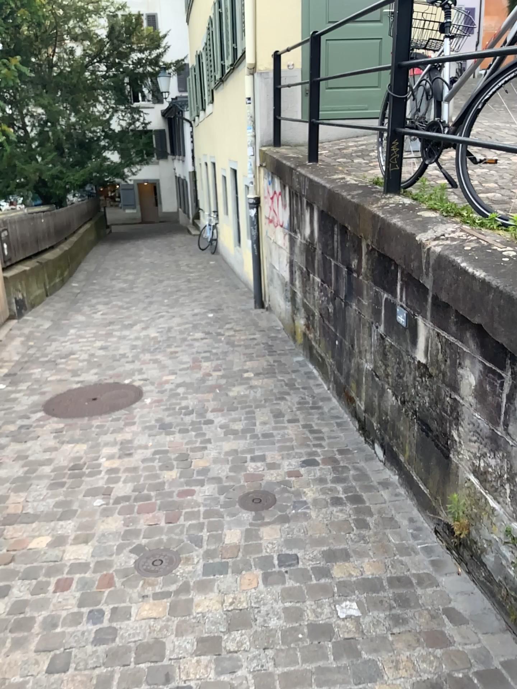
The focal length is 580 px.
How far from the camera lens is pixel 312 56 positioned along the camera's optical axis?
4.44 metres

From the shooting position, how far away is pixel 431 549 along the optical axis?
238 cm

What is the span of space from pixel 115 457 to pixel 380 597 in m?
1.84

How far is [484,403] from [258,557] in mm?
1115

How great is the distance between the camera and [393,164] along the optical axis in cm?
302

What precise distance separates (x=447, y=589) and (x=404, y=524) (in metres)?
0.44

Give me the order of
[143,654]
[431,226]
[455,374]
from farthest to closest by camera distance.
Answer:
1. [431,226]
2. [455,374]
3. [143,654]

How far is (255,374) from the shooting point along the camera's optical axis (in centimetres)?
478

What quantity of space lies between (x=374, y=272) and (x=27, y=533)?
2.16 meters

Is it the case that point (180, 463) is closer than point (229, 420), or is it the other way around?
point (180, 463)

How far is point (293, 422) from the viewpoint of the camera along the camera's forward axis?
379 centimetres

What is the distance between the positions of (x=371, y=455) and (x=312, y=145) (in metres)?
2.66

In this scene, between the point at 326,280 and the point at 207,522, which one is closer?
the point at 207,522

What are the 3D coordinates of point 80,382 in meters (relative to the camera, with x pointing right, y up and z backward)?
(-1.47, -0.38, -4.80)

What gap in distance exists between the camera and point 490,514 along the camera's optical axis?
2025 mm

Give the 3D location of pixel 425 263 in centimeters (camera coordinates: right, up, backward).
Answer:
(63, 28, -217)

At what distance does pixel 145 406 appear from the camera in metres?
4.22

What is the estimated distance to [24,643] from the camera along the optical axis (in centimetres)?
202

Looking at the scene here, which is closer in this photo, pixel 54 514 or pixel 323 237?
pixel 54 514

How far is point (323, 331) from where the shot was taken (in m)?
4.35

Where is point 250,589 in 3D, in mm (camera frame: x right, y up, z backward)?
(-27, -968, -2213)

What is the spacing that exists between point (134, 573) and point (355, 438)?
160cm

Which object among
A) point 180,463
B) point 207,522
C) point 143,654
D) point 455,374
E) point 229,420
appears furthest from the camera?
point 229,420
